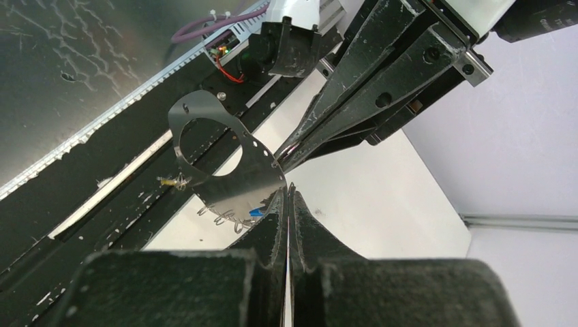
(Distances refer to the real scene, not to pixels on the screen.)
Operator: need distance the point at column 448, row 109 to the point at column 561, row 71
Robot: Roughly 214 millimetres.
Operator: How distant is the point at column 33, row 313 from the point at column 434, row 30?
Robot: I get 465 millimetres.
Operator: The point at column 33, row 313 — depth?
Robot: Around 326 millimetres.
